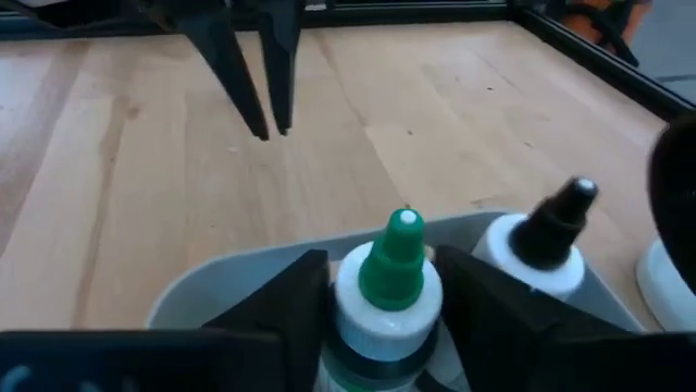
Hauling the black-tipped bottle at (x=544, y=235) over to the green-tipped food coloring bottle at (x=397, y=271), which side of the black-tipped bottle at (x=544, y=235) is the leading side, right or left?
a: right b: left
b

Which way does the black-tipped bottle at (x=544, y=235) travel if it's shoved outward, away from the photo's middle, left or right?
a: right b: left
a

